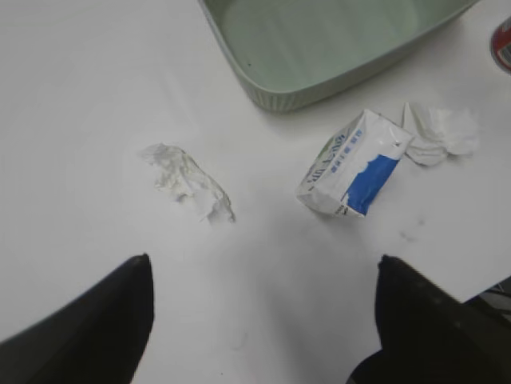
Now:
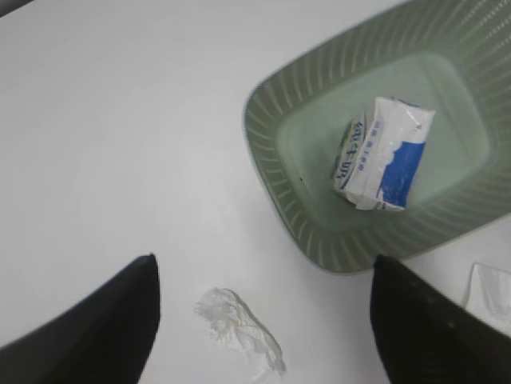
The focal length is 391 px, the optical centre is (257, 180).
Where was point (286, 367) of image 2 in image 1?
[235, 217]
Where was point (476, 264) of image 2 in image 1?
[407, 102]
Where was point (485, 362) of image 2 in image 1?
on the gripper
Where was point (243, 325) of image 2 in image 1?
[190, 171]
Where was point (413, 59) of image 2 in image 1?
out of view
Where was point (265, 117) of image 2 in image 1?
out of view
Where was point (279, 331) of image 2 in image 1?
[228, 183]
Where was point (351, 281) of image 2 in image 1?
[294, 128]
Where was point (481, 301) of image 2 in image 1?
[415, 130]
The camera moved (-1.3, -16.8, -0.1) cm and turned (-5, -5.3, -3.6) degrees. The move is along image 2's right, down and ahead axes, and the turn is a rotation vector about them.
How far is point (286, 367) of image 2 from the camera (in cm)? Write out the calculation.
Match in image 1: (235, 217)
Lens distortion: small
With the camera's turn undone = (235, 217) rotated by (5, 5.3, 3.6) degrees = (270, 182)
Shift in y = 182 - 367 = -185 px
Pixels from centre = 182 - 180 = 2 px
Depth = (focal length * move down - pixels from centre * move ahead) / shift = (391 * (-16.8) - 2 * (-0.1)) / (-185) = (-6568.8 - (-0.2)) / (-185) = -6568.6 / (-185) = 35.5 cm
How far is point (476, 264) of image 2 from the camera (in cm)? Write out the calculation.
Match in image 1: (407, 102)
Lens distortion: small
With the camera's turn undone = (407, 102) rotated by (5, 5.3, 3.6) degrees = (460, 73)
Shift in y = 73 - 264 = -191 px
Pixels from centre = 73 - 180 = -107 px
Depth = (focal length * move down - pixels from centre * move ahead) / shift = (391 * (-16.8) - (-107) * (-0.1)) / (-191) = (-6568.8 - 10.7) / (-191) = -6579.5 / (-191) = 34.4 cm
